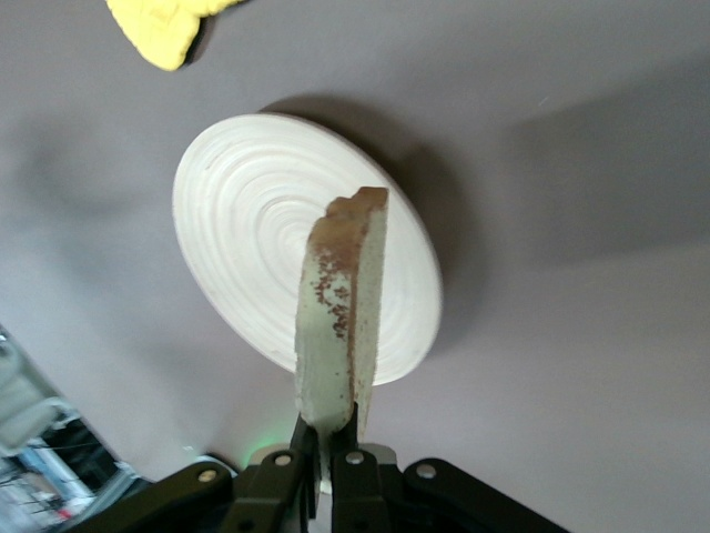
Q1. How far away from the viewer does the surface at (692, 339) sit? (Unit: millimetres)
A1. 315

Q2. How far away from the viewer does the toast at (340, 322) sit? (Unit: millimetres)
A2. 124

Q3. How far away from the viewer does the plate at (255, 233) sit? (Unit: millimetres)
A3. 449

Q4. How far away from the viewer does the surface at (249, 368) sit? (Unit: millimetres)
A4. 646

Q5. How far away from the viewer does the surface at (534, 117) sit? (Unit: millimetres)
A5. 288

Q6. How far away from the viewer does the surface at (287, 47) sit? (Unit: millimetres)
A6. 345

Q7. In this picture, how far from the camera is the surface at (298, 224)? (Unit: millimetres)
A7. 418

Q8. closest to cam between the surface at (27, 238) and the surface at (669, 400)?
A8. surface at (669, 400)

